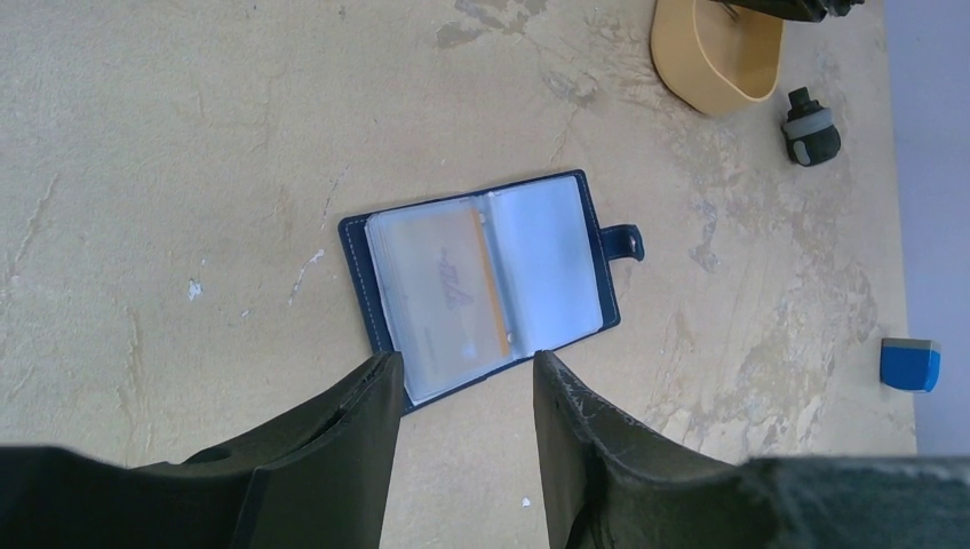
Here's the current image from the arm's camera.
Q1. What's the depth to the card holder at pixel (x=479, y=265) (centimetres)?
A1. Approximately 27 cm.

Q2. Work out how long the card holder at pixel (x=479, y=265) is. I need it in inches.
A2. Estimated 6 in.

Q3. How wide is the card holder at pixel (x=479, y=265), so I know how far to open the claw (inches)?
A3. Somewhere near 4 in.

